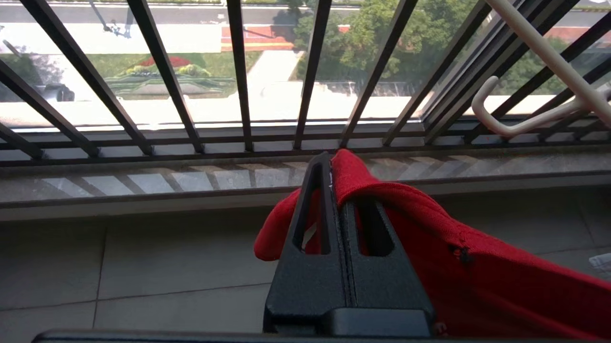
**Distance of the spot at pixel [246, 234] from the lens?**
114.6 centimeters

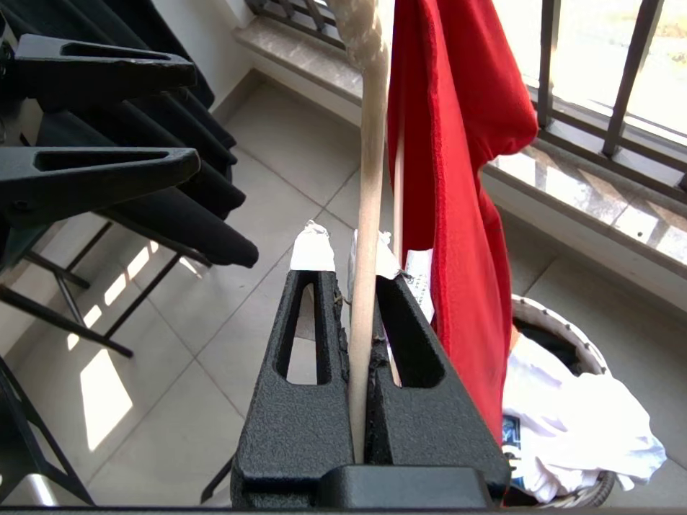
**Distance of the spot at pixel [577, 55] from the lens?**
82.7 centimeters

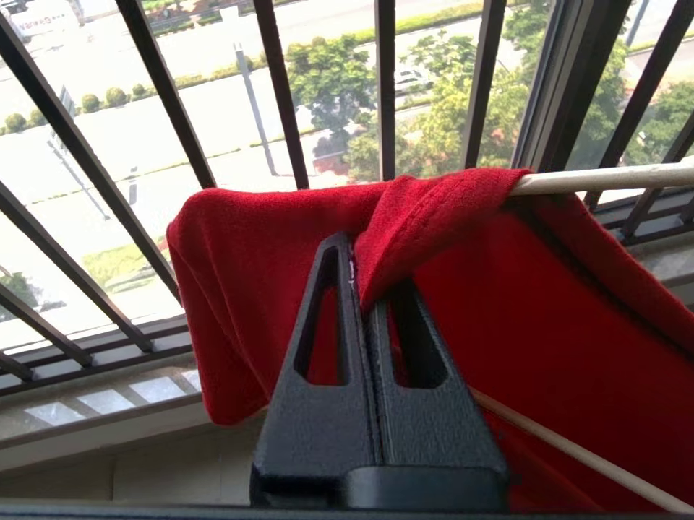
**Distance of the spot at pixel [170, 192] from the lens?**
73.6 centimeters

